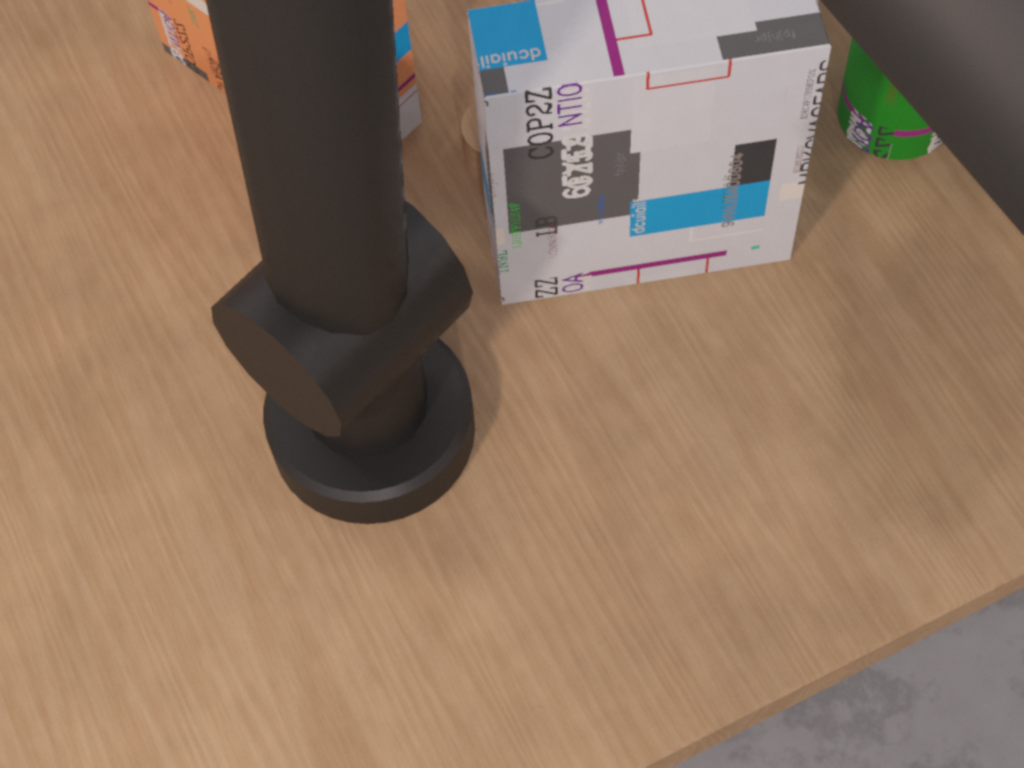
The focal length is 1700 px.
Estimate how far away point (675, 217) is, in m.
0.886
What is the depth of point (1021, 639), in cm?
157.7
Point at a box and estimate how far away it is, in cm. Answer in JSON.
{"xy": [642, 136], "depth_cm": 81.9}
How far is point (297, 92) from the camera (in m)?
0.577
